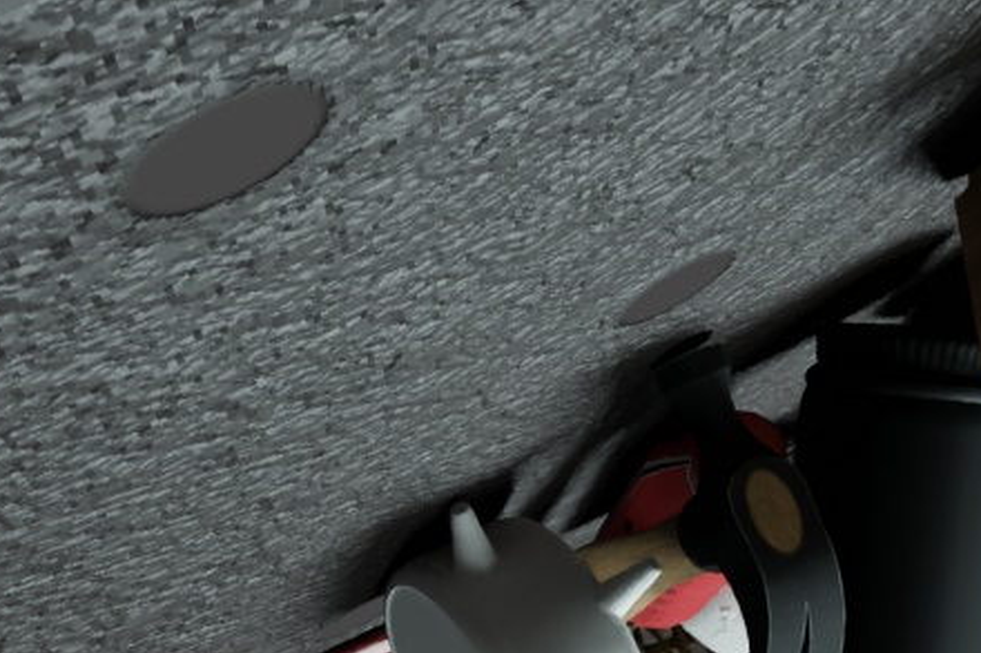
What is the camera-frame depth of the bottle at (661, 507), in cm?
87.9
